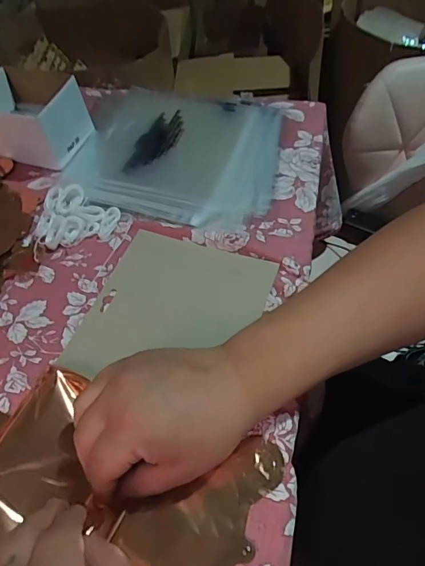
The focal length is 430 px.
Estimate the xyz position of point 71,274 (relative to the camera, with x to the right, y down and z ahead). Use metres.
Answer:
(-0.150, -0.009, 0.458)

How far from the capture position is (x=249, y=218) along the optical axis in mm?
488

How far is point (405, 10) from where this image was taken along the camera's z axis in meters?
1.314

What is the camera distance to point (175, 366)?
30.1cm

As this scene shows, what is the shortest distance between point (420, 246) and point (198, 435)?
0.711ft

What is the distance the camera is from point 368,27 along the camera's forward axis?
1.409 m

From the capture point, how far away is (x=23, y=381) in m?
0.389

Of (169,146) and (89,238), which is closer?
(89,238)

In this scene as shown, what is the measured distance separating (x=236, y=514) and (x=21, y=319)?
0.271 meters

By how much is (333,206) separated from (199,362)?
1.769ft

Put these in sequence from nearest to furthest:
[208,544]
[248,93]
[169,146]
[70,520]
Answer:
[70,520]
[208,544]
[169,146]
[248,93]

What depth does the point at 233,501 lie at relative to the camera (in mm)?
324

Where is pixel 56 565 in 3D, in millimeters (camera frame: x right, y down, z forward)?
(-86, 156, 236)

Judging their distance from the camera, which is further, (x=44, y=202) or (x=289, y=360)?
(x=44, y=202)

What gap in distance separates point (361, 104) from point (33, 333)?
69.5 centimetres

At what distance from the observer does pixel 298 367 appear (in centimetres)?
30.7

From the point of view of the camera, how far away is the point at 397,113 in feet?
2.655

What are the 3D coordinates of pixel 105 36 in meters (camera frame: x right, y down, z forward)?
(-0.352, -0.815, 1.416)

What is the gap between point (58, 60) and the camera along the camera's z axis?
1489 millimetres

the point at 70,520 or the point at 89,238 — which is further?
the point at 89,238

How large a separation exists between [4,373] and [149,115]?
38.6 cm

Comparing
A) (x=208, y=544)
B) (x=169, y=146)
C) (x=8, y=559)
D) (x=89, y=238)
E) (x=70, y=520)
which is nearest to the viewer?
(x=8, y=559)

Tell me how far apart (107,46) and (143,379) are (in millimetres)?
1476
